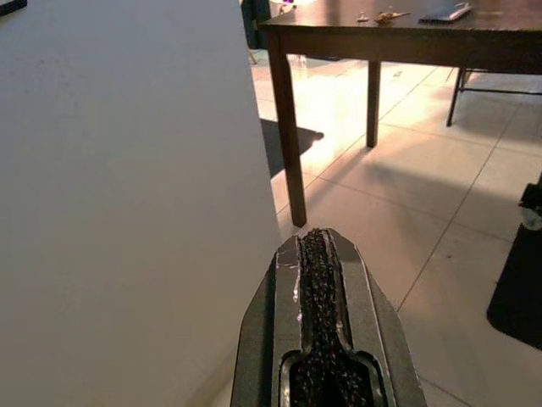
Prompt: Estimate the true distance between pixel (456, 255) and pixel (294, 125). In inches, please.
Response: 24.3

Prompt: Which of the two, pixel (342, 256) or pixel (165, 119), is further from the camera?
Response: pixel (165, 119)

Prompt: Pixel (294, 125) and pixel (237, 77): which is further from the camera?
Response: pixel (294, 125)

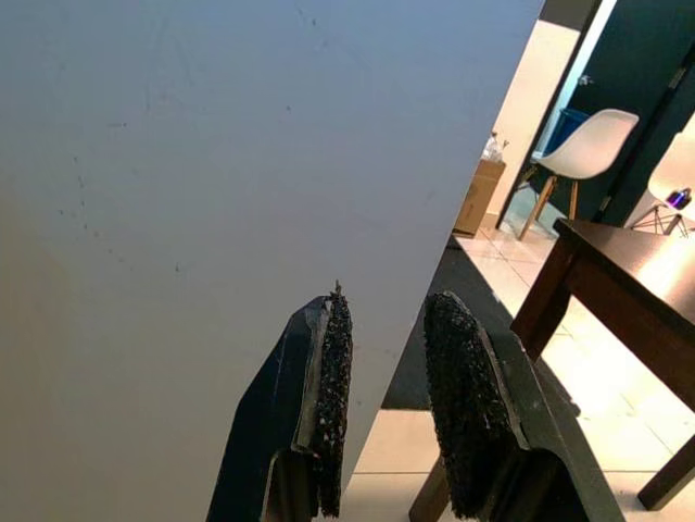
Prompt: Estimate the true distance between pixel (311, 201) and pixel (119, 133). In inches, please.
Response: 4.9

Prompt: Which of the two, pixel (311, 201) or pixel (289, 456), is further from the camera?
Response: pixel (311, 201)

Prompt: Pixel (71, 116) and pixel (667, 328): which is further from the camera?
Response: pixel (667, 328)

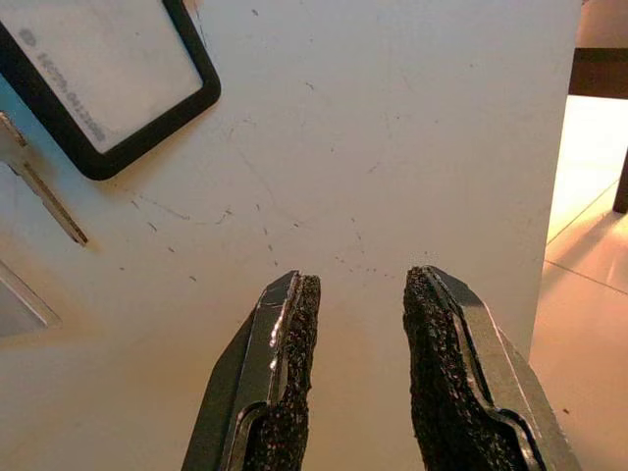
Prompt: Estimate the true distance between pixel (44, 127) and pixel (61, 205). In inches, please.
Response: 1.2

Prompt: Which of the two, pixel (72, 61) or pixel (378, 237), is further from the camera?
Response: pixel (378, 237)

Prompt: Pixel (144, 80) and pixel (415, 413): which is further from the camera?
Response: pixel (144, 80)

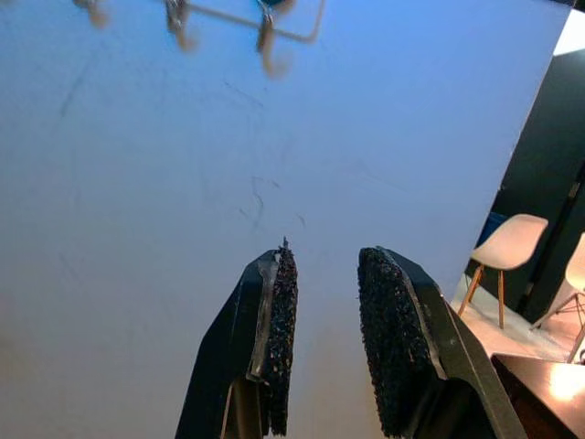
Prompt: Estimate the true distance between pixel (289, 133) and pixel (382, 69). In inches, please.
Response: 2.8

